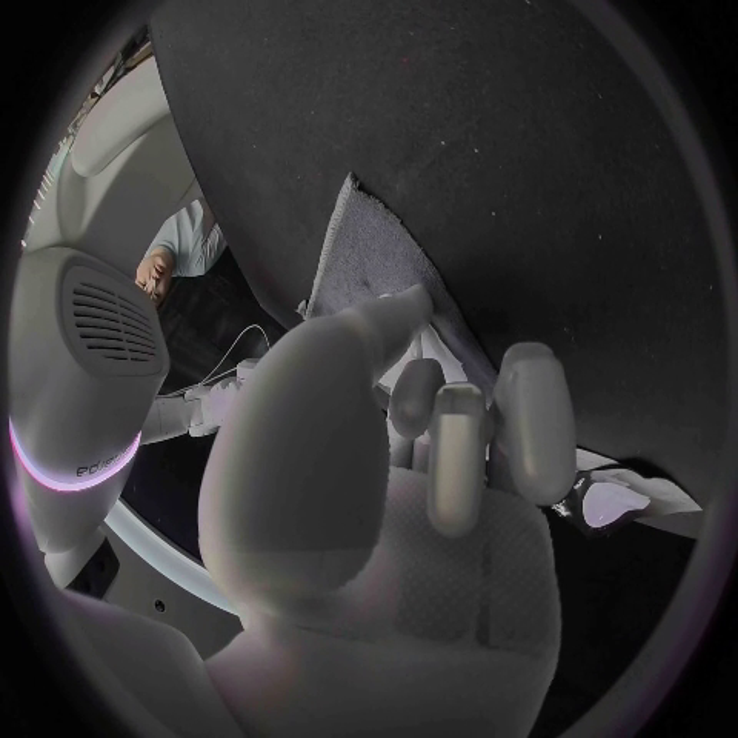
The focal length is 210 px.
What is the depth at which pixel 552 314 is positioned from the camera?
0.242ft

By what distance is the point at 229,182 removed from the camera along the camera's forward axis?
0.133 m

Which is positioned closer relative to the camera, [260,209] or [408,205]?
[408,205]

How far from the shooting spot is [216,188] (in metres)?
0.150

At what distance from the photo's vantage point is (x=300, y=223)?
0.139 metres

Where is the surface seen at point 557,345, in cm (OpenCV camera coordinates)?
(9.8, -1.1, 8.3)

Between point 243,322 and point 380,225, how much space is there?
137.5 centimetres

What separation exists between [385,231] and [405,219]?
0.047ft

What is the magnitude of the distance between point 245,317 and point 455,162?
1.424 metres

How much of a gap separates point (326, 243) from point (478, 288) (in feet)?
0.347

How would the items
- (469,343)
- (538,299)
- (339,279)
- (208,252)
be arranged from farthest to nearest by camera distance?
(208,252) > (339,279) > (469,343) > (538,299)

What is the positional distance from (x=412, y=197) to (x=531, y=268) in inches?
2.21

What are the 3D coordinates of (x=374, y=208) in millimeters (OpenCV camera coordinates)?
(1, -65, 91)

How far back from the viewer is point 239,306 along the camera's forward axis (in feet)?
3.740

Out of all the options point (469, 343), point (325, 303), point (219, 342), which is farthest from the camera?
point (219, 342)

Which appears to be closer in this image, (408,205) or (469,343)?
(408,205)

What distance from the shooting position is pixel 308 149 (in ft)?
0.263

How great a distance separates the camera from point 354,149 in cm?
7.1

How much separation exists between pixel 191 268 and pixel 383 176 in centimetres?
109.1

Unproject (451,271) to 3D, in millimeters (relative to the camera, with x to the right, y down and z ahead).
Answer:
(42, -42, 99)

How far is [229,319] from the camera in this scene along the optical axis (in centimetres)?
112.3

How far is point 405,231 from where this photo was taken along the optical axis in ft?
0.310
